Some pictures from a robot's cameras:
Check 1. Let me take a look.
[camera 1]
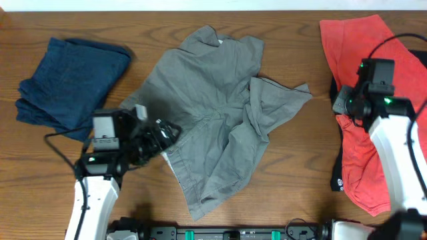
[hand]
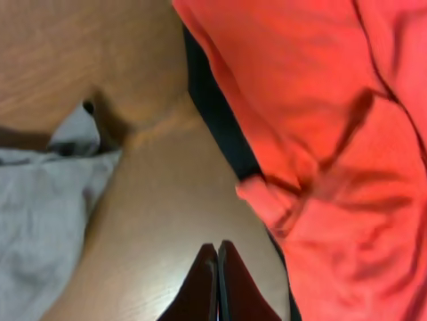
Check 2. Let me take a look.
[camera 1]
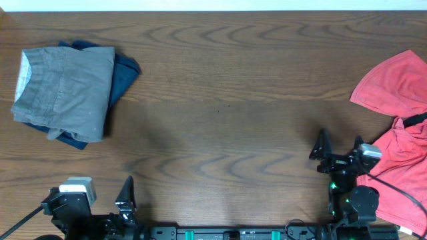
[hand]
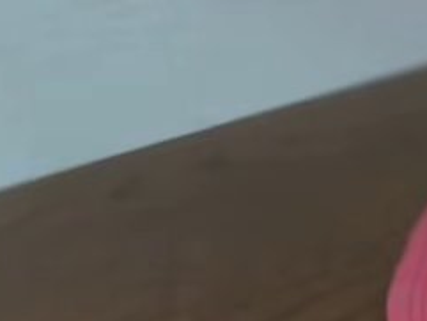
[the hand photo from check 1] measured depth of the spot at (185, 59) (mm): 244
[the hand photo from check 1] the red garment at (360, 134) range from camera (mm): 230
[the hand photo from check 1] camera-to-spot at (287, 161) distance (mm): 234
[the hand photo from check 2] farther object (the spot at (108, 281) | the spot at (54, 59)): spot at (54, 59)
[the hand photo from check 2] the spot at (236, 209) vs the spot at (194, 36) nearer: spot at (236, 209)
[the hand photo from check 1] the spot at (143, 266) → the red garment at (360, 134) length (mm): 207
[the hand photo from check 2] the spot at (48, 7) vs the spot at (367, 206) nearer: spot at (367, 206)
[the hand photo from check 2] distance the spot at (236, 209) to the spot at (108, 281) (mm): 118
